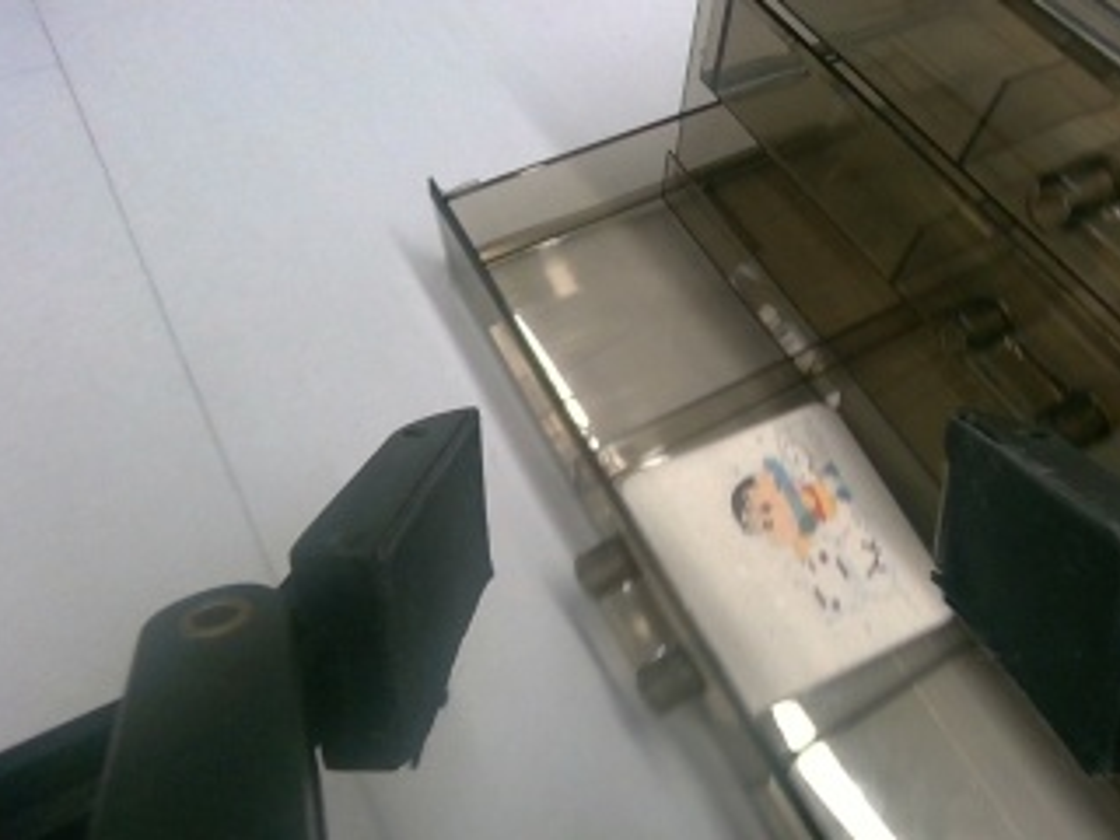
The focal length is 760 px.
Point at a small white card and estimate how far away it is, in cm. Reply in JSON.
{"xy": [785, 540], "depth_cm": 16.5}
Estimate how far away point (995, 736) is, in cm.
15.6
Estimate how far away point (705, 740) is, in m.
0.152
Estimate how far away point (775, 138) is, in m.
0.181
